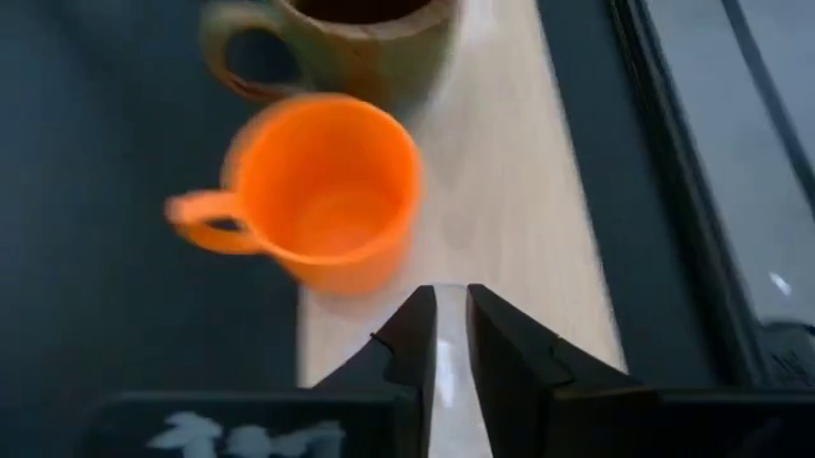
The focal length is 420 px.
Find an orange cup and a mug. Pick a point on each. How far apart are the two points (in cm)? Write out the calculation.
Orange cup: at (318, 196), depth ~ 27.5 cm
Mug: at (366, 45), depth ~ 19.3 cm
Gap in the image plane ~ 7.6 cm
Depth gap = 27.5 - 19.3 = 8.2 cm
Total distance = sqrt(gap in the image plane**2 + depth gap**2) = sqrt(7.6**2 + 8.2**2) = 11.2 cm
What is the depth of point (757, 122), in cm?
130.3
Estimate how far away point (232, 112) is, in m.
0.350
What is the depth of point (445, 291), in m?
0.273
